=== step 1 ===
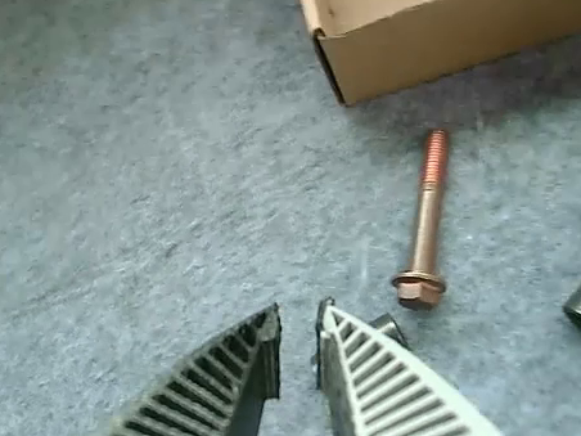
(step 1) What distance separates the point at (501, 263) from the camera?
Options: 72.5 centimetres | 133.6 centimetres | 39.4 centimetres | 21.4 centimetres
21.4 centimetres
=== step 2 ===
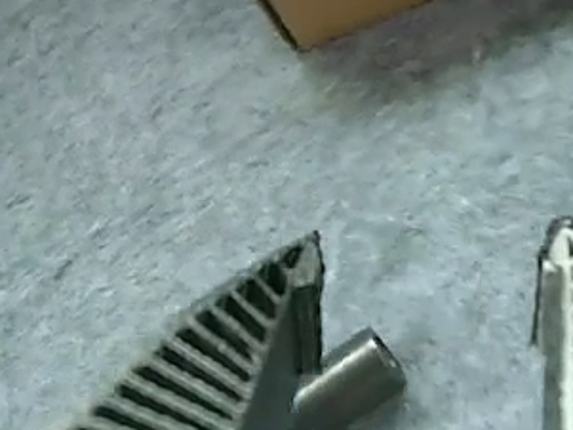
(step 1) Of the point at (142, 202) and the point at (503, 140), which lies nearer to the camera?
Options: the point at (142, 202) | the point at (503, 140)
the point at (503, 140)
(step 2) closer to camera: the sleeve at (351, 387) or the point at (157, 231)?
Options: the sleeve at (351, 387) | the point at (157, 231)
the sleeve at (351, 387)
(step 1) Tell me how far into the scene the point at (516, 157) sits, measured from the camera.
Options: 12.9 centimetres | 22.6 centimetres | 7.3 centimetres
22.6 centimetres
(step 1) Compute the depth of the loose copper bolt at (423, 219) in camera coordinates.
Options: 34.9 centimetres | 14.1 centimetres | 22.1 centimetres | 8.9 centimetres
22.1 centimetres
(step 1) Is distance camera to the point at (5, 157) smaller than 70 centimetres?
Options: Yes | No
Yes
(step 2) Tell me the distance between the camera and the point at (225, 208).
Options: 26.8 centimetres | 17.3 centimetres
26.8 centimetres
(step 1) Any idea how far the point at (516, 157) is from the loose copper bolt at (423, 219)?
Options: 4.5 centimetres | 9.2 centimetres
4.5 centimetres
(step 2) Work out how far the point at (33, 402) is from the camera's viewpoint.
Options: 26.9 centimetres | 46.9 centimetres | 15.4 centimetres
26.9 centimetres
